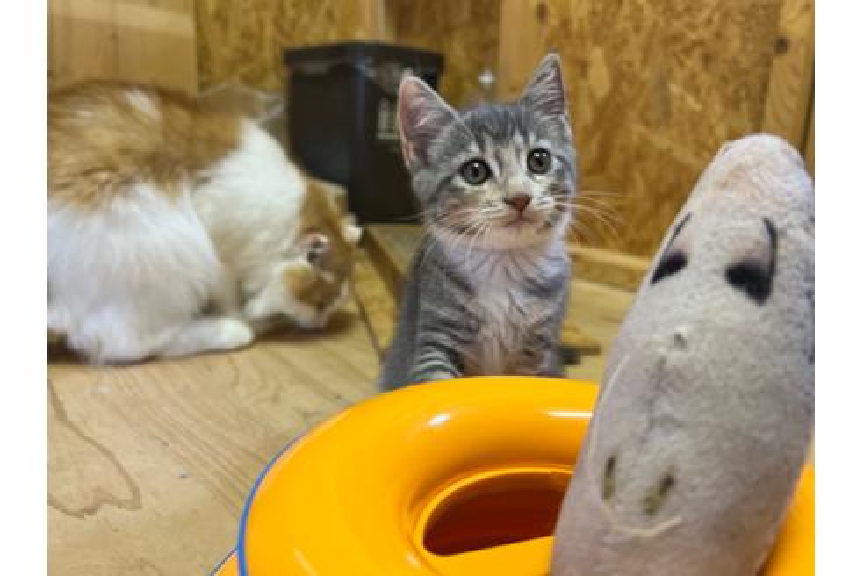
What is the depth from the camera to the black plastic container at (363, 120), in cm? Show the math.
Edge pixels: (363, 40), (363, 221)
Actual size across the view ≈ 19.8 cm
Apparent size = 221 − 40 = 181 px
Focal length ≈ 660 px
Distance = focal length × actual size / apparent size = 660 × 19.8 / 181 = 72.2 cm
